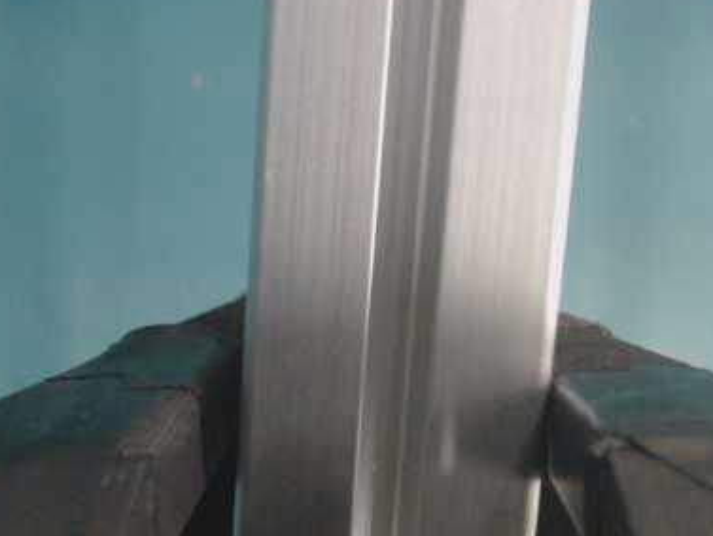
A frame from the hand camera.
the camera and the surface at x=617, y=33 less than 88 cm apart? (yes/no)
yes

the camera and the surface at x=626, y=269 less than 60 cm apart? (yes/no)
yes

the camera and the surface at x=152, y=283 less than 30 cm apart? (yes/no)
no

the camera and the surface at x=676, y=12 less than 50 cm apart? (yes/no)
yes

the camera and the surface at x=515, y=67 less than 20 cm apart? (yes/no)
yes

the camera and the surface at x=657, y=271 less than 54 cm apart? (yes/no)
yes

